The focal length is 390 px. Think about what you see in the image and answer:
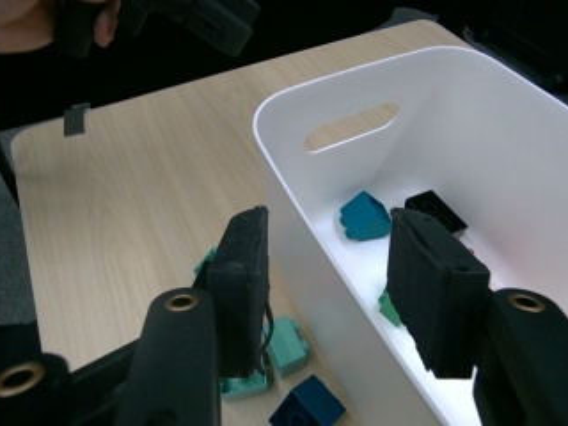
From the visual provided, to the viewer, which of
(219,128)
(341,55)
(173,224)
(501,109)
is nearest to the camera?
(501,109)

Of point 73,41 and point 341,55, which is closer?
point 73,41

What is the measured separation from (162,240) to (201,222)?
3.7 centimetres

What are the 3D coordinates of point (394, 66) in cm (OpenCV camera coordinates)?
(7.6, -10.1, 26.1)

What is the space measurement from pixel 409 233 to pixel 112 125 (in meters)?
0.426

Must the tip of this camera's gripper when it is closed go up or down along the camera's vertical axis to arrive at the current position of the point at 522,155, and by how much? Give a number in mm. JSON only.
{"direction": "up", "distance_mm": 47}

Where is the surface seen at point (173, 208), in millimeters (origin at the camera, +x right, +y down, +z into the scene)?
(-104, -4, 367)

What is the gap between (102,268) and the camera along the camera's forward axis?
1.080 ft

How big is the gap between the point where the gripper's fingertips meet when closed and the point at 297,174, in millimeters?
185

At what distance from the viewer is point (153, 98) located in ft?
1.531

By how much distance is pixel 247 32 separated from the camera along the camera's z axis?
0.263 m

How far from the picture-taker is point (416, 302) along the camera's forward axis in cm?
8.4

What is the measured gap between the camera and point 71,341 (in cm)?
29.2

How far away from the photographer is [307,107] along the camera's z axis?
25.1 centimetres

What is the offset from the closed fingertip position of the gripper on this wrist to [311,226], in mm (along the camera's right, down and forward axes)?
(0, 0, 62)

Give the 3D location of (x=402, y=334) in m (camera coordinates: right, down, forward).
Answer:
(0.090, 0.092, 0.290)

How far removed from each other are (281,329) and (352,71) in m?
0.178

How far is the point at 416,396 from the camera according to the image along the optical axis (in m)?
0.139

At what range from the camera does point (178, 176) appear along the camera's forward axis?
1.283ft

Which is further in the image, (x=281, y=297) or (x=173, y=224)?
(x=173, y=224)

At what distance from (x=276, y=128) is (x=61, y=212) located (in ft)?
0.790

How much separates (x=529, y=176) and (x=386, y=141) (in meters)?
0.108

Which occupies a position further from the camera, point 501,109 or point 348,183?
point 348,183

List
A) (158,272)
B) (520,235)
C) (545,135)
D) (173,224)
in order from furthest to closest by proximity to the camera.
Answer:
(173,224) > (158,272) > (520,235) > (545,135)

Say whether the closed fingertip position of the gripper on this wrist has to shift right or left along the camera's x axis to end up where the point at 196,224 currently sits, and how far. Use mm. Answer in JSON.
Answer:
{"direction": "left", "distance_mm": 92}

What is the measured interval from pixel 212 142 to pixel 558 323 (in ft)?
1.282

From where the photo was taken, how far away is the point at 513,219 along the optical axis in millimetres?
289
